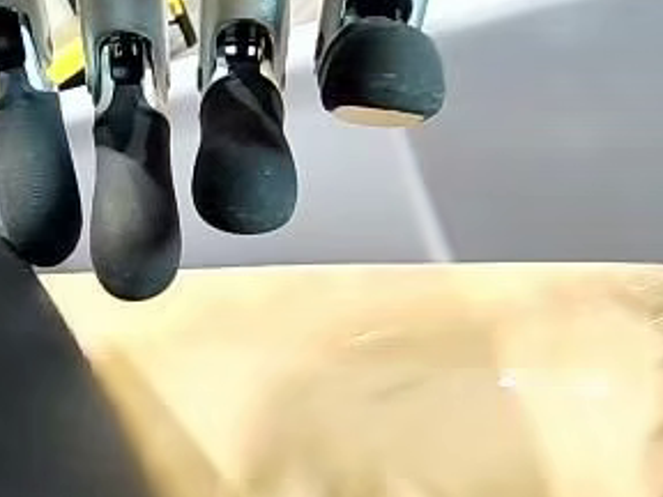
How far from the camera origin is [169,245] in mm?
116

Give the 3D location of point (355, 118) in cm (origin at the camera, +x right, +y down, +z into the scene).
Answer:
(0.4, -2.2, 12.4)

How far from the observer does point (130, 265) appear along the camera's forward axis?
11.2cm

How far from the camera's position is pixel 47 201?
0.119 meters

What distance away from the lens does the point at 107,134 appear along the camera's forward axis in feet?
0.393

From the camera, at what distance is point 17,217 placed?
0.118 meters

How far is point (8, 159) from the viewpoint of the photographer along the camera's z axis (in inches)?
4.65

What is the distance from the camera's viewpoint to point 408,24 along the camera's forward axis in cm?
12.4

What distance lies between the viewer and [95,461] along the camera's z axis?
0.371 feet

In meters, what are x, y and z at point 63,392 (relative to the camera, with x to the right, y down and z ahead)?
(-0.043, 0.023, 0.114)

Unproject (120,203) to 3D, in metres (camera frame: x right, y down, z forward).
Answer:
(-0.033, -0.007, 0.112)

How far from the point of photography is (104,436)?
120 mm
